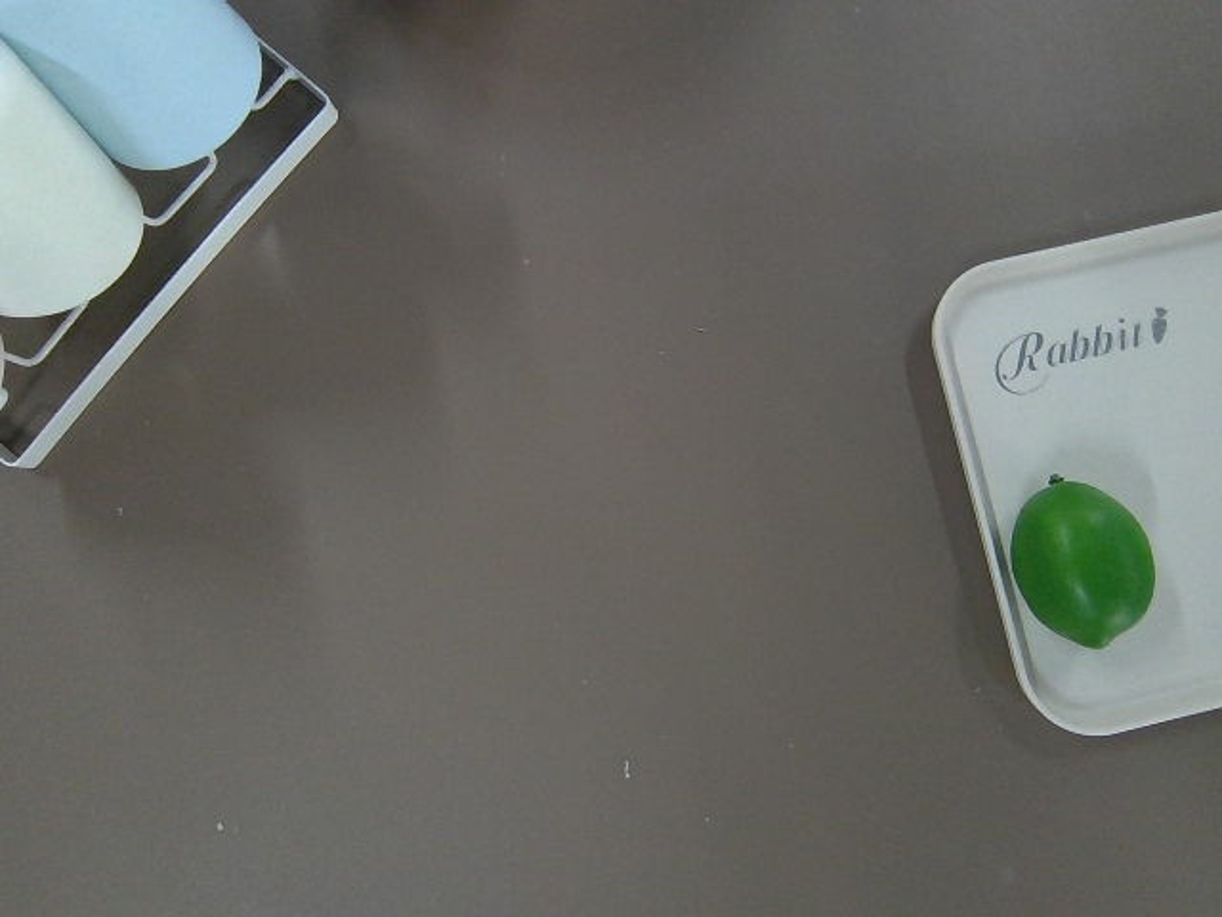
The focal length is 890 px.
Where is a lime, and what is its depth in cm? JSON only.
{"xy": [1081, 564], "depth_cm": 37.1}
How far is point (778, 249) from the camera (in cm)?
42.7
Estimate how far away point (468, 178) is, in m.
0.430
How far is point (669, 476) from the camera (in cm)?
41.9
